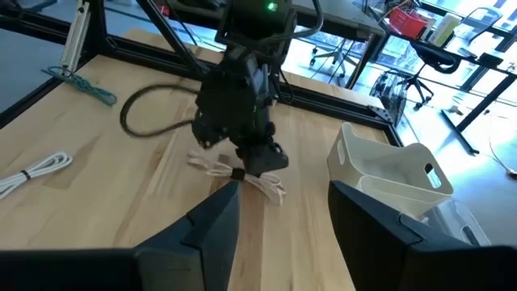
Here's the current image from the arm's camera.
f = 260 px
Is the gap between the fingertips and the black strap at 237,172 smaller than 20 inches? yes
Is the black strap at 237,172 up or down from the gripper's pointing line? down
